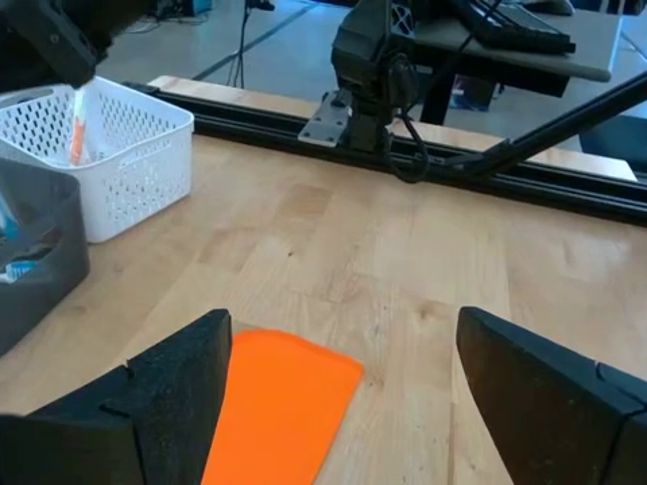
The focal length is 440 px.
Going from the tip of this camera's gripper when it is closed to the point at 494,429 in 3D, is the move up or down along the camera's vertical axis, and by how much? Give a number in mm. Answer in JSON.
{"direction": "down", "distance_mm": 19}

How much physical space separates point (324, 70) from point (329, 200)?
306.8 cm

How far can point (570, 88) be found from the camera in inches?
31.49

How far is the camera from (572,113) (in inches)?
18.20

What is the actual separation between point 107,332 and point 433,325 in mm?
254

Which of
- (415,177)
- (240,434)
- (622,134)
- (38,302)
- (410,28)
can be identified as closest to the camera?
(240,434)

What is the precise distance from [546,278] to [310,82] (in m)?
2.905

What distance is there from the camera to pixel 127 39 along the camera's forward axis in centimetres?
351.2

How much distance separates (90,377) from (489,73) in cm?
82.1

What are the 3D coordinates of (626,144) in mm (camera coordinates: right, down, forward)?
(1123, -363, 1672)

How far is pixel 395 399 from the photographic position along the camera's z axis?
30.1 cm

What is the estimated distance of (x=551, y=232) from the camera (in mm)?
481

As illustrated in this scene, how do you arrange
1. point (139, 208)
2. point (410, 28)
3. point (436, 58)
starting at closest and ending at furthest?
point (139, 208) < point (410, 28) < point (436, 58)

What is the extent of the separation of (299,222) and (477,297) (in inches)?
7.22

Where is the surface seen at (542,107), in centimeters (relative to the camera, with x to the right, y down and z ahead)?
(150.3, -93.2, 307.5)

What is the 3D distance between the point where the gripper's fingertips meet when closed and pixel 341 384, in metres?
0.208

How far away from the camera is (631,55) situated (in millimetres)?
3481

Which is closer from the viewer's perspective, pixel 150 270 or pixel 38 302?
pixel 38 302

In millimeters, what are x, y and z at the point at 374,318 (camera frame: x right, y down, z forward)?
(40, 62, 357)

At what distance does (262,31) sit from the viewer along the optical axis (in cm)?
392.6

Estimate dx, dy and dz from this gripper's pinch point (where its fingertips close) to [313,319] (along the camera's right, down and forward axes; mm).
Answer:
(-13, 42, 239)

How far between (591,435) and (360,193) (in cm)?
44.7

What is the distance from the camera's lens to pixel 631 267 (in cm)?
44.5

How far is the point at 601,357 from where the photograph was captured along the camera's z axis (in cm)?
35.0

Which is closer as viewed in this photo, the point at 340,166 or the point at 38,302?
the point at 38,302

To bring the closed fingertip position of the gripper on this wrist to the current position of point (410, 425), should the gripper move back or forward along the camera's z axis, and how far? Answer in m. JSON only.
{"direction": "forward", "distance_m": 0.177}

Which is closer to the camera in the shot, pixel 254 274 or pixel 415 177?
pixel 254 274
